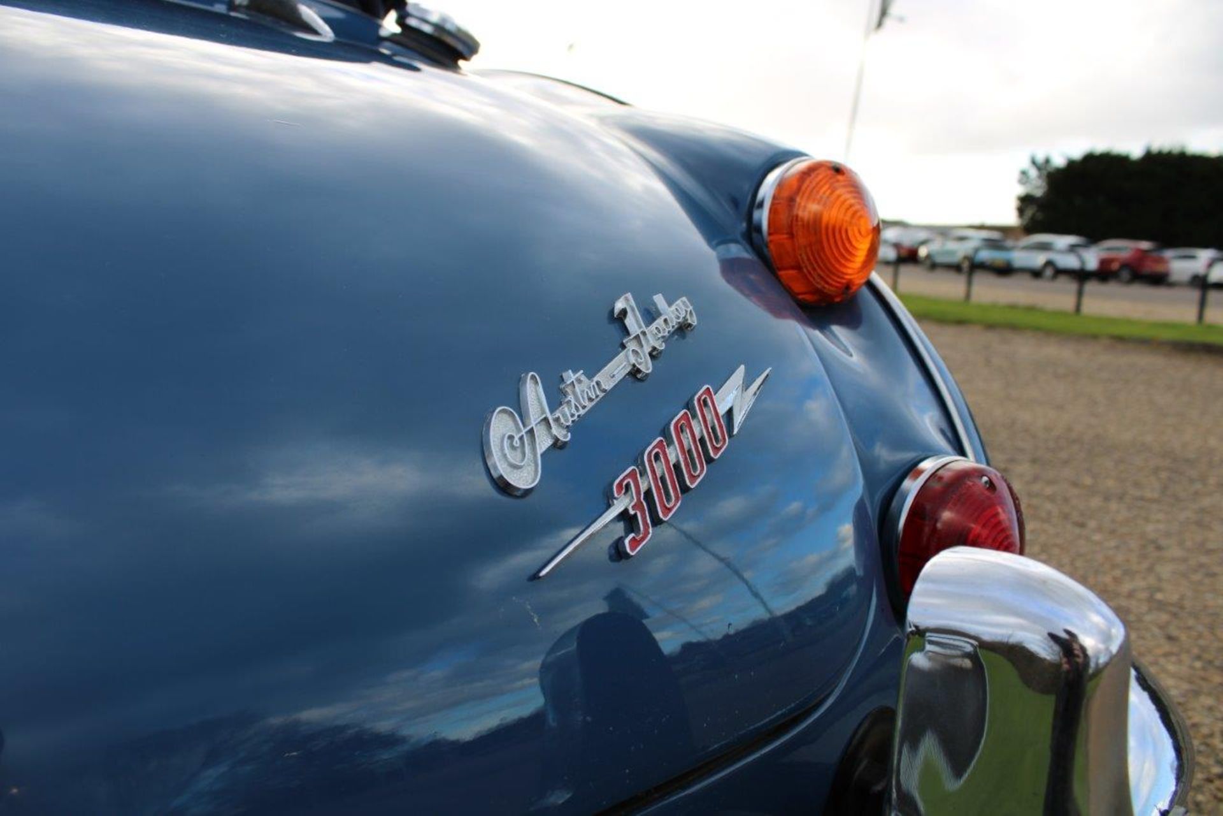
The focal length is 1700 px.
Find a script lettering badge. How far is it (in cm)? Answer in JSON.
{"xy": [578, 396], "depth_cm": 96.2}
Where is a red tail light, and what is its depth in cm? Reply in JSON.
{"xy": [950, 515], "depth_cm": 113.6}
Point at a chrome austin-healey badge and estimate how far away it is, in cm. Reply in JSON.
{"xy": [671, 466], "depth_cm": 98.2}
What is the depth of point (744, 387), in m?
1.05
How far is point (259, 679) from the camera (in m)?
0.81
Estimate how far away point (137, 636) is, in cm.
79.4
